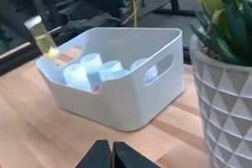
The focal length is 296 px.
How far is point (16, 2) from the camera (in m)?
0.409
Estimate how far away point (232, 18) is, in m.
0.182
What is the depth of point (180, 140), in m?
0.331
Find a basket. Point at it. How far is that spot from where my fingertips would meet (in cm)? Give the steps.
Where the fingertips would meet: pixel (113, 152), depth ≈ 10.9 cm
Basket: pixel (129, 81), depth ≈ 34.1 cm
Forward = object depth − fingertip depth = 34.1 − 10.9 = 23.2 cm
Right of the fingertips ≈ 4.1 cm
Down from the fingertips ≈ -4.2 cm
Distance = √(forward² + right² + down²) = √(23.2² + 4.1² + (-4.2)²) = 23.9 cm
